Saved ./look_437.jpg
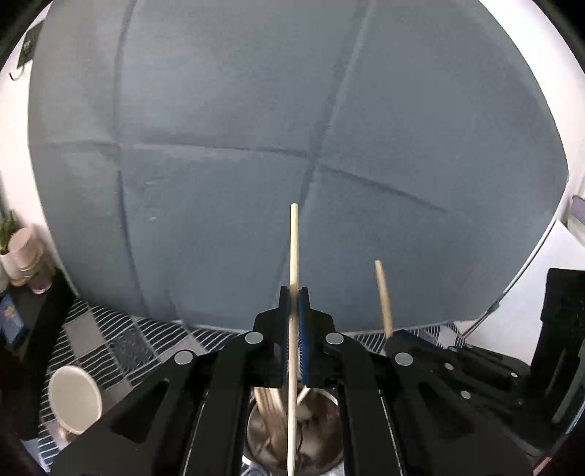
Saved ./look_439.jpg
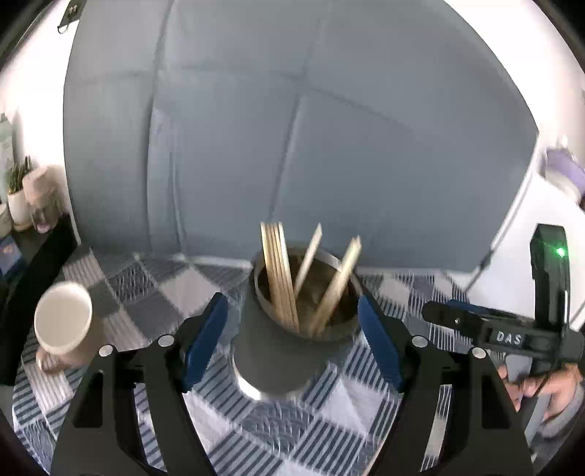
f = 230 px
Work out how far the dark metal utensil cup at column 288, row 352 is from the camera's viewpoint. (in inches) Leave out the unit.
6.2
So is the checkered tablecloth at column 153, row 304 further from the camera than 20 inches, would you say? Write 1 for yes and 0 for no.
0
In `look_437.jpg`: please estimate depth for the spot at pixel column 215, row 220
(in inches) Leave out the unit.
8.8
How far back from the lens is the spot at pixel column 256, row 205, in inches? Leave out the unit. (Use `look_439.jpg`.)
13.4
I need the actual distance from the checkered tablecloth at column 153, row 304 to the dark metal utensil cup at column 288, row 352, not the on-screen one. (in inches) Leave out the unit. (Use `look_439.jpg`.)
9.5
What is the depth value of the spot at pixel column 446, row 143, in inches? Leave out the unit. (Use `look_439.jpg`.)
12.7
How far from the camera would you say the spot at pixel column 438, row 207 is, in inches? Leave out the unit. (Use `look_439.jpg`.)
16.1
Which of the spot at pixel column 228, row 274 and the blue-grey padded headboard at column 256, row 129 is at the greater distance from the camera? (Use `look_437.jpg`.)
spot at pixel column 228, row 274
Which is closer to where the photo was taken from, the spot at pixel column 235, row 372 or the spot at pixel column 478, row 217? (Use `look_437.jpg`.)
spot at pixel column 235, row 372
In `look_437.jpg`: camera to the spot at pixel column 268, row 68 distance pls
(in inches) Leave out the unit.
5.6
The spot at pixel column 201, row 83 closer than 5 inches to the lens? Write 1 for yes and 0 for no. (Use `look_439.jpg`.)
0
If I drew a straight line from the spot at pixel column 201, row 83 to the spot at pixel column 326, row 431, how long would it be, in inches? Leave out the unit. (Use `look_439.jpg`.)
18.2
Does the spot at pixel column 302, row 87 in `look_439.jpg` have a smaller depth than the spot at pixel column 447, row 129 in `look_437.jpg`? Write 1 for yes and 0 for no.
0
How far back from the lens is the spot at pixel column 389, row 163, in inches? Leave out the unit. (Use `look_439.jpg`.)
13.1
